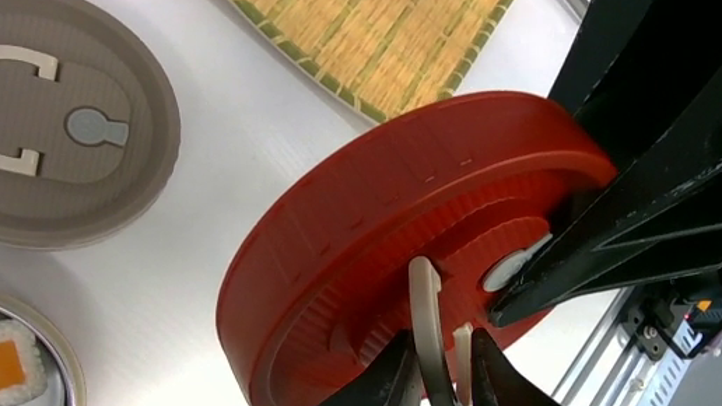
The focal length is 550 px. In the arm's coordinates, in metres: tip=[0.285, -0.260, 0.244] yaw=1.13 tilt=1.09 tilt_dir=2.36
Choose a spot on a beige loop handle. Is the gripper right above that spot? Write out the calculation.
Beige loop handle: pixel (424, 305)
Spot straight below the gripper: (438, 341)
Offset right in the image: about -0.018 m
Offset up in the image: about 0.008 m
Image right, in the arm's axes = (cos(yaw), sin(yaw)) = (cos(1.13), sin(1.13)) = (0.427, 0.904)
Image up, in the arm's axes = (-sin(yaw), cos(yaw)) = (-0.904, 0.427)
Move = offset right * image right + offset up * image up = -0.018 * (0.427, 0.904) + 0.008 * (-0.904, 0.427) = (-0.015, -0.013) m
Target = tip + move = (0.285, -0.260) + (-0.015, -0.013) = (0.270, -0.273) m
Distance to move = sqrt((-0.015)^2 + (-0.013)^2) = 0.01985 m
Lined up (within 0.02 m)? 0.01985 < 0.02, so yes
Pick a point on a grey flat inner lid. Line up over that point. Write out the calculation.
Grey flat inner lid: pixel (67, 130)
Spot straight below the gripper: (438, 341)
Offset right in the image: about -0.099 m
Offset up in the image: about 0.093 m
Image right, in the arm's axes = (cos(yaw), sin(yaw)) = (cos(1.13), sin(1.13)) = (0.427, 0.904)
Image up, in the arm's axes = (-sin(yaw), cos(yaw)) = (-0.904, 0.427)
Move = offset right * image right + offset up * image up = -0.099 * (0.427, 0.904) + 0.093 * (-0.904, 0.427) = (-0.126, -0.050) m
Target = tip + move = (0.285, -0.260) + (-0.126, -0.050) = (0.159, -0.310) m
Distance to move = sqrt((-0.126)^2 + (-0.050)^2) = 0.136 m
Lined up to begin with (within 0.02 m)? 0.136 >= 0.02, so no
